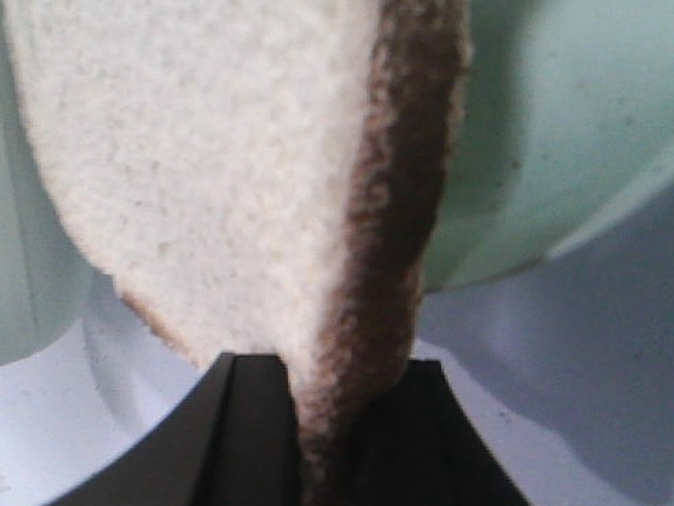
Tell me how far into the scene point 438,280 sits, measured from the camera. Report lengths in centimetres. Roughly is fine.
15
Please estimate how far point 438,280 lies from point 352,68. Report lengths in centimetres. Roughly is fine.
7
Of the two, point 342,76 and point 102,58, which is closest to the camera?
point 342,76
how far apart point 102,58 and point 342,76
Report lengths in centimetres. Roughly is fine.
9
